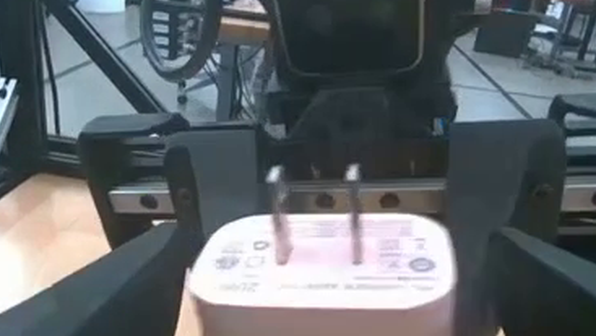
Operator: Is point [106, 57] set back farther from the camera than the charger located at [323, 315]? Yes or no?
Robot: Yes.
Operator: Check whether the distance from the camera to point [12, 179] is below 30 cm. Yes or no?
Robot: No.
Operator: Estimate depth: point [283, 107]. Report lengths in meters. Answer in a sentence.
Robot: In this image, the depth of point [283, 107] is roughly 0.178 m.
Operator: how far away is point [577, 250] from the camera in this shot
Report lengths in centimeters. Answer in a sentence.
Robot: From the lens, point [577, 250] is about 16.4 cm away.
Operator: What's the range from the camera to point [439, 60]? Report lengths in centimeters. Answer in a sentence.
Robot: From the viewpoint of this photo, point [439, 60] is 16.6 cm away.
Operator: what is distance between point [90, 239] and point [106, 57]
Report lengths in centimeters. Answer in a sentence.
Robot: The vector from point [90, 239] to point [106, 57] has a length of 19.2 cm.
